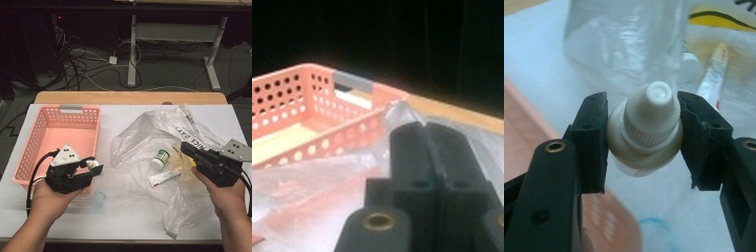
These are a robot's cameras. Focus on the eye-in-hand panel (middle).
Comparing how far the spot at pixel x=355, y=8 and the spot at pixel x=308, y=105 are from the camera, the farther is the spot at pixel x=355, y=8.
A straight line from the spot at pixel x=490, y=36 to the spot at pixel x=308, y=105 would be 114 cm long.
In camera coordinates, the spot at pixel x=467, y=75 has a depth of 157 cm.
